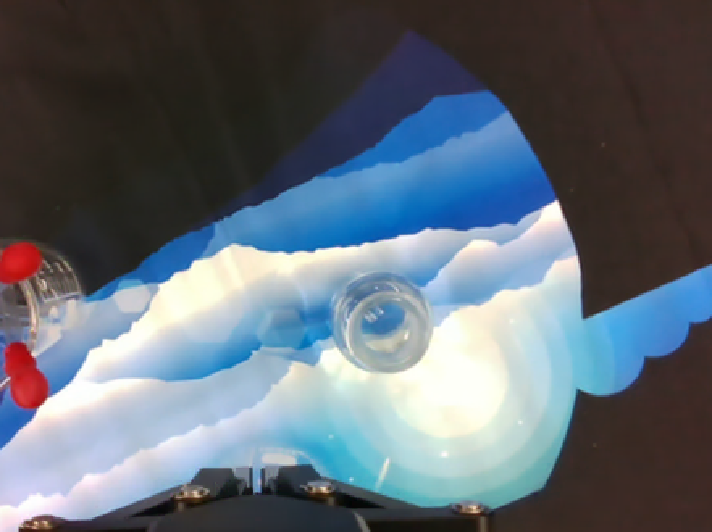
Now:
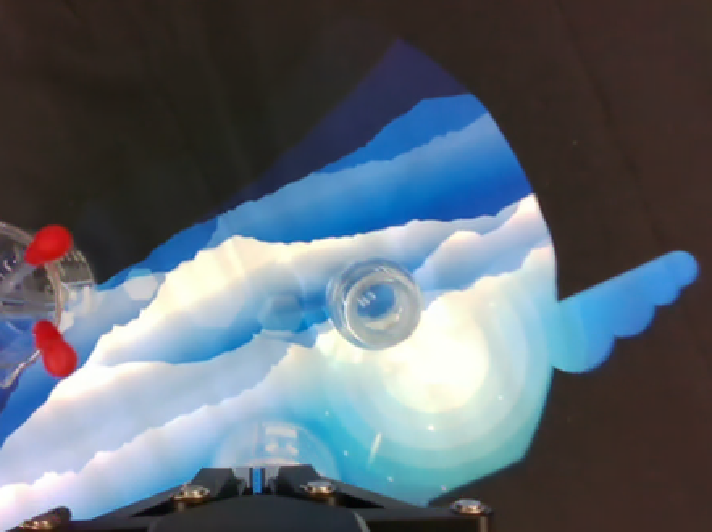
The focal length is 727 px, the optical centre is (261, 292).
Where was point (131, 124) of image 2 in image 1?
[121, 125]
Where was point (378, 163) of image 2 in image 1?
[387, 166]
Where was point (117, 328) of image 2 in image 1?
[106, 342]
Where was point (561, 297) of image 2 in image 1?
[587, 314]
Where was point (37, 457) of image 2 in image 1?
[23, 478]
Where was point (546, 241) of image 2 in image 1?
[571, 251]
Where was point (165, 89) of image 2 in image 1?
[158, 87]
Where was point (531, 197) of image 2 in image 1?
[555, 204]
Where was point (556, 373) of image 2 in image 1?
[581, 396]
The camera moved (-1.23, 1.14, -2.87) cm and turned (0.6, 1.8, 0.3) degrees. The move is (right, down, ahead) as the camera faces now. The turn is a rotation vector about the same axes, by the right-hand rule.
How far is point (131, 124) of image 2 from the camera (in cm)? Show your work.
Same point in image 1: (121, 125)
Lens distortion: small
Corrected for the turn = (121, 125) rotated by (-0.6, -1.8, -0.3) degrees = (97, 133)
Shift in x = 97 - 131 = -34 px
Pixels from centre = 97 - 261 = -164 px
Depth = (focal length * move right - pixels from centre * move ahead) / shift = (727 * (-1.23) - (-164) * (-2.87)) / (-34) = (-894.21 - 470.68) / (-34) = -1364.89 / (-34) = 40.1 cm
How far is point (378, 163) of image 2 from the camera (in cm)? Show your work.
Same point in image 1: (387, 166)
Lens distortion: small
Corrected for the turn = (387, 166) rotated by (-0.6, -1.8, -0.3) degrees = (363, 174)
Shift in x = 363 - 378 = -15 px
Pixels from centre = 363 - 261 = 102 px
Depth = (focal length * move right - pixels from centre * move ahead) / shift = (727 * (-1.23) - 102 * (-2.87)) / (-15) = (-894.21 - (-292.74)) / (-15) = -601.47 / (-15) = 40.1 cm
